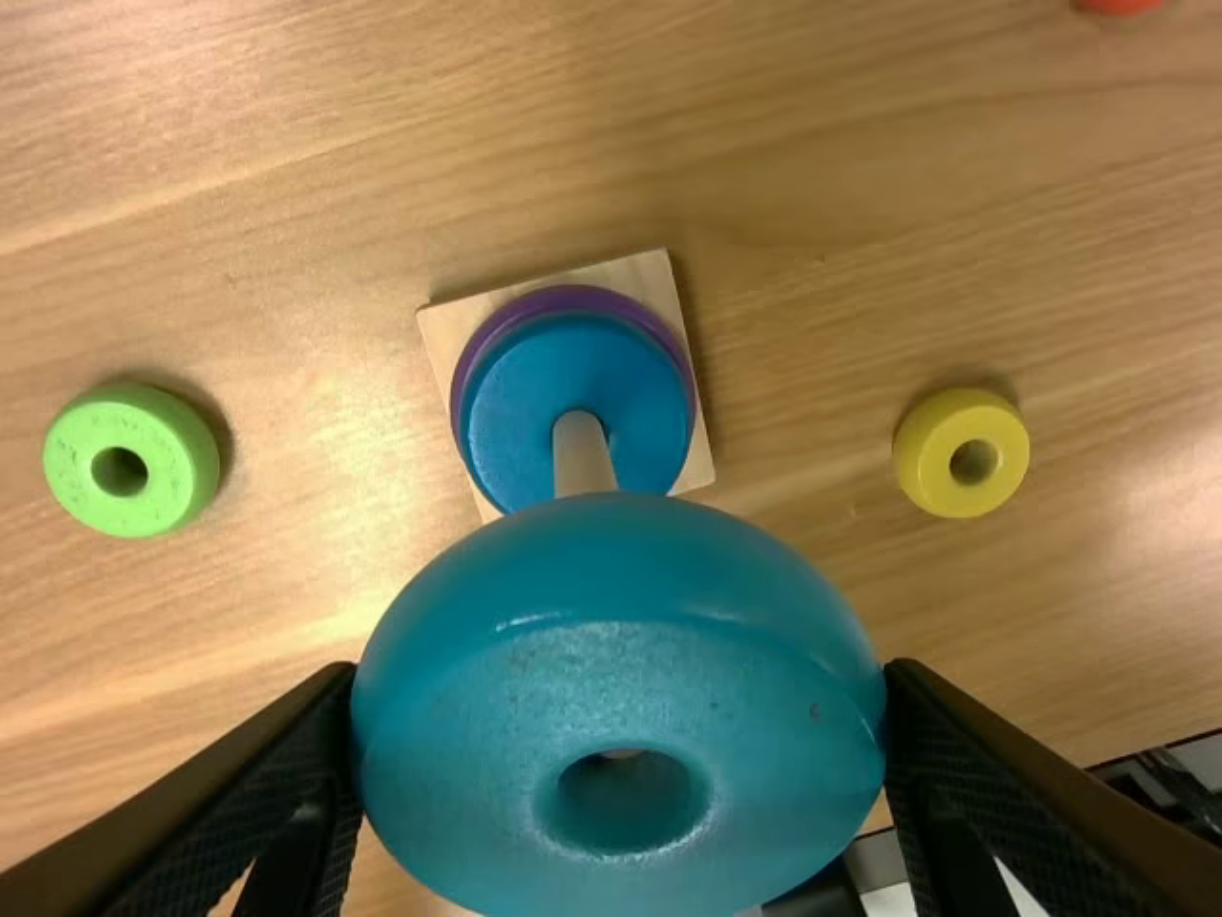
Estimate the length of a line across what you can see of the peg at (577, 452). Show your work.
Actual span ≈ 1.4 cm
Opposite edges: (552, 456), (607, 449)
Span in the image = √((607 - 552)² + (456 - 449)²) = 55 px
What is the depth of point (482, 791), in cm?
7.8
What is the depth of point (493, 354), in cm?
20.6
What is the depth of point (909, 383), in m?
0.281
